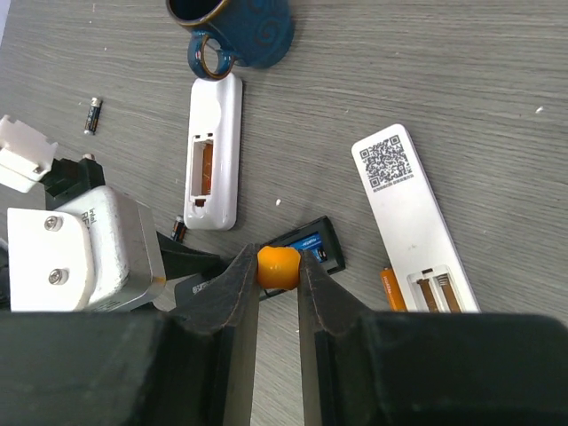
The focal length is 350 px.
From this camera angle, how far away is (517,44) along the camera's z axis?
0.649 feet

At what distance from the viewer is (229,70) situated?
250 mm

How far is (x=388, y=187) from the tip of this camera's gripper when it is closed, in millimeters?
93

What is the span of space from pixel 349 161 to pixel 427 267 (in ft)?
0.296

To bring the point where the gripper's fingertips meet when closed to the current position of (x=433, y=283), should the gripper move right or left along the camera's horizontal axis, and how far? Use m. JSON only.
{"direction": "right", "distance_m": 0.086}

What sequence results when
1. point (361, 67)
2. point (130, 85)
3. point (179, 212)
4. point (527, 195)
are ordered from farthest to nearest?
point (130, 85)
point (179, 212)
point (361, 67)
point (527, 195)

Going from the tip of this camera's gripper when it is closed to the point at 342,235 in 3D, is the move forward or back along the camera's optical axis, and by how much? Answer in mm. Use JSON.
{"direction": "forward", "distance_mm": 92}

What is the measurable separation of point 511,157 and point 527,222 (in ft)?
0.123

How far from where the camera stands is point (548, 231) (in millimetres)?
184

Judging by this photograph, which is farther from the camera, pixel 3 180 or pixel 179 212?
pixel 179 212

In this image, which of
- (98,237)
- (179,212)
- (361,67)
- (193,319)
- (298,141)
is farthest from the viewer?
(179,212)

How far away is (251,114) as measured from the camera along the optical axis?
0.289 metres

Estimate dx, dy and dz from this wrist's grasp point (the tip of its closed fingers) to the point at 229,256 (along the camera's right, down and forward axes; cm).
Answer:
(-4.4, 1.8, 14.0)

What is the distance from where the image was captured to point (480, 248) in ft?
0.655

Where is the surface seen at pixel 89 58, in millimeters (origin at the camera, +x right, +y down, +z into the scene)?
(-239, -188, 418)

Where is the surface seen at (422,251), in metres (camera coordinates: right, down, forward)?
(0.078, 0.022, 0.196)

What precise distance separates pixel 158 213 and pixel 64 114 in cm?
22.6

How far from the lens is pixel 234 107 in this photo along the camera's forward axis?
0.282 m

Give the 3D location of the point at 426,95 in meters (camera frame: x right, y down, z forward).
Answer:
(0.090, -0.075, 0.221)

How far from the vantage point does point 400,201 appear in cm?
20.3

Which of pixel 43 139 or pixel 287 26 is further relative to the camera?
pixel 287 26

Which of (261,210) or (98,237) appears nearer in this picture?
(98,237)

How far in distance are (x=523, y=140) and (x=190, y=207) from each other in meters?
0.234

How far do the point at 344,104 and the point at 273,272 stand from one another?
16.5cm

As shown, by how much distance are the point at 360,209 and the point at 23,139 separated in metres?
0.186

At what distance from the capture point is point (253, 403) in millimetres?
267

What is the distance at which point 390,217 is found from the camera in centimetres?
20.6
